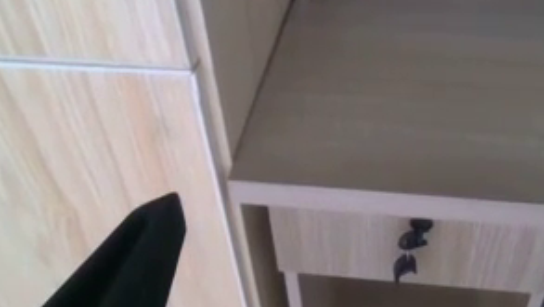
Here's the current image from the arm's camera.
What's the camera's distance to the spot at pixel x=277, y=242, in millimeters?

567 millimetres

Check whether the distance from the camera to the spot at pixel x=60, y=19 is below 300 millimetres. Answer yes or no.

no

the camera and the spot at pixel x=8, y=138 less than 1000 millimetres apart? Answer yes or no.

yes

